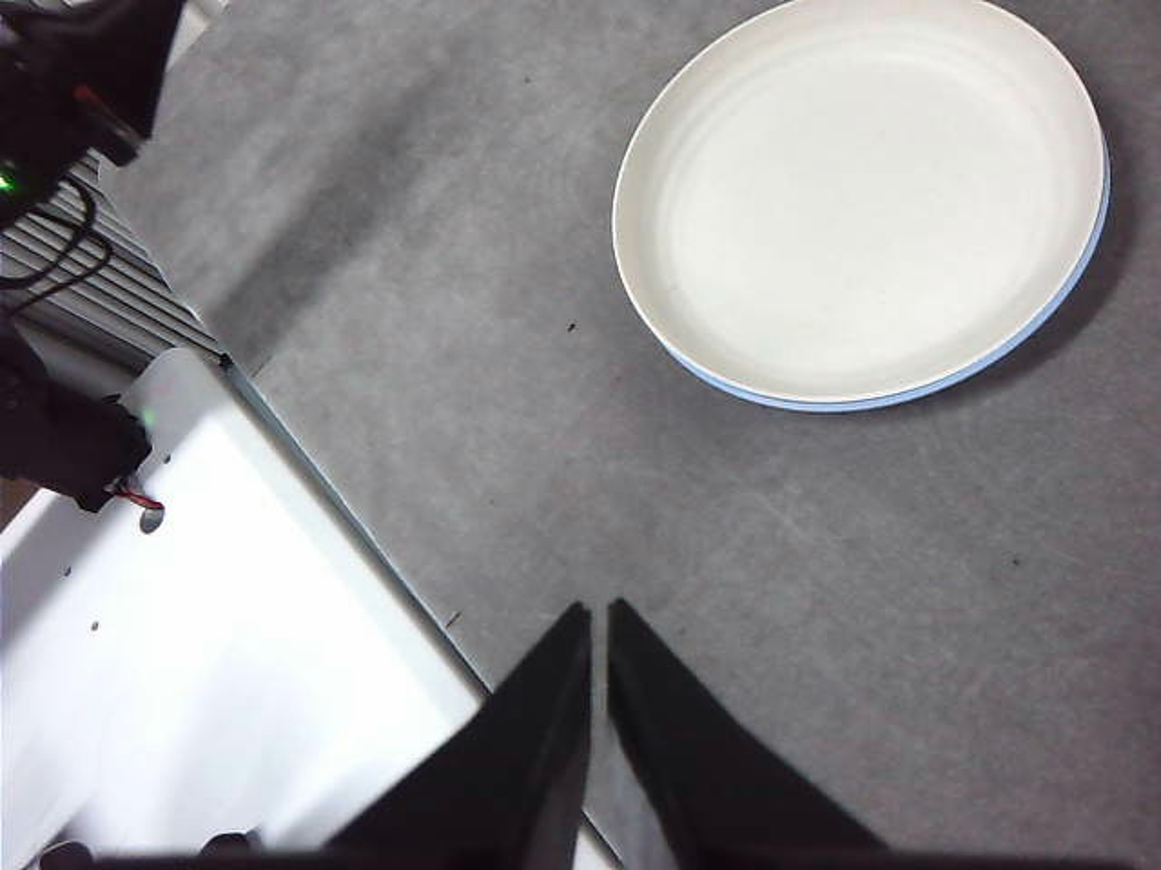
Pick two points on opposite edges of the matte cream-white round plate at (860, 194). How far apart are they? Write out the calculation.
Actual size: about 20.6 cm
Opposite edges: (612, 206), (1107, 206)
Apparent size = 1107 - 612 = 495 px
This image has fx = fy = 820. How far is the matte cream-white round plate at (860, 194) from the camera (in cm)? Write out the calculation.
Depth = focal length * actual size / apparent size = 820 * 20.6 / 495 = 34.1 cm
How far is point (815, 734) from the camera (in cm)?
31.0
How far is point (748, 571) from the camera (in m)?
0.343
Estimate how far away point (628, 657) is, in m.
0.102
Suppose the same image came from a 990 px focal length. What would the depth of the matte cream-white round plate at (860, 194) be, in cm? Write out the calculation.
Depth = focal length * actual size / apparent size = 990 * 20.6 / 495 = 41.2 cm
